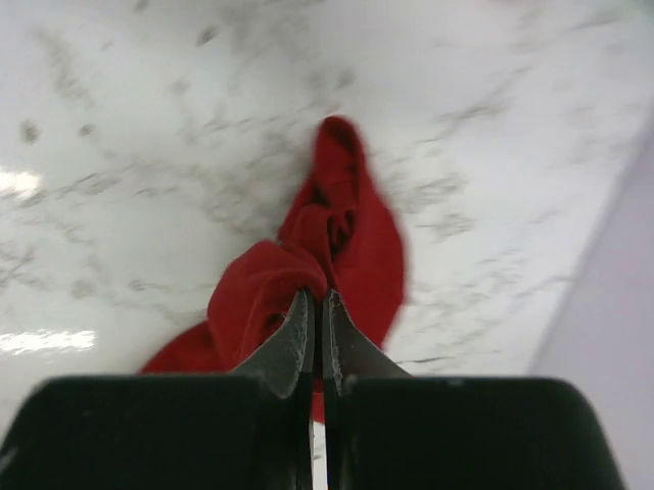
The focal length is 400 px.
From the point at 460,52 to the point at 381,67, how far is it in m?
0.071

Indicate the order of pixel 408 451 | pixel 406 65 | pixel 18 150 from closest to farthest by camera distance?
pixel 408 451
pixel 18 150
pixel 406 65

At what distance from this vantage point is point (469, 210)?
369 millimetres

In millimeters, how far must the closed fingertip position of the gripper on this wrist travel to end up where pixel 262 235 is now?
142

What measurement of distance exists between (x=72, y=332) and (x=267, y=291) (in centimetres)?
16.6

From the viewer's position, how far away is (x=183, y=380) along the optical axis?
0.034 m

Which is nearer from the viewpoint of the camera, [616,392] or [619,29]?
[619,29]

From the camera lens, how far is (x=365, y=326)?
0.257 meters

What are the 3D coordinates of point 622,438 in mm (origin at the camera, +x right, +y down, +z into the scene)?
(337, 218, 448)

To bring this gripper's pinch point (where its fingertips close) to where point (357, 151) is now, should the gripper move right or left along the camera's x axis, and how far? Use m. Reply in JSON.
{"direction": "right", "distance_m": 0.022}

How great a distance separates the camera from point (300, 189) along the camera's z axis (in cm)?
26.1

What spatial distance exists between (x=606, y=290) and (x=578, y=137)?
7.73 inches

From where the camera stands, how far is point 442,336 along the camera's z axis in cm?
42.5

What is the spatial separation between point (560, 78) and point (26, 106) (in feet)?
1.324

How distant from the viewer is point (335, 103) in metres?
0.269

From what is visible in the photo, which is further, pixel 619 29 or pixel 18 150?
pixel 619 29

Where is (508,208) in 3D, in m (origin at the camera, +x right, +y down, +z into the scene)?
(0.181, -0.037, 0.394)

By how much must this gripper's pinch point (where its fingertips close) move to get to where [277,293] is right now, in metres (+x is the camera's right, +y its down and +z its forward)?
(-0.017, -0.002, 0.009)

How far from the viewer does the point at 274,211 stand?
27.9 centimetres

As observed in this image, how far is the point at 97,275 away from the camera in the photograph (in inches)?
9.50

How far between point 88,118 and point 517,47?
0.317 metres

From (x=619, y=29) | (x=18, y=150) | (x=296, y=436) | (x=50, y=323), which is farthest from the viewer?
(x=619, y=29)

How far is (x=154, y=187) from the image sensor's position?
0.779ft

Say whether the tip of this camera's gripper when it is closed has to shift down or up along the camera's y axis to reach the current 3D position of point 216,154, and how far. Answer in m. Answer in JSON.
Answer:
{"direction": "up", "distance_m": 0.077}

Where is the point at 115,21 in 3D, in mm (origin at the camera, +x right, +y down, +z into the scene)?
(-105, -113, 199)

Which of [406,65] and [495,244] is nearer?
[406,65]

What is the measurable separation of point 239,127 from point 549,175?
321mm
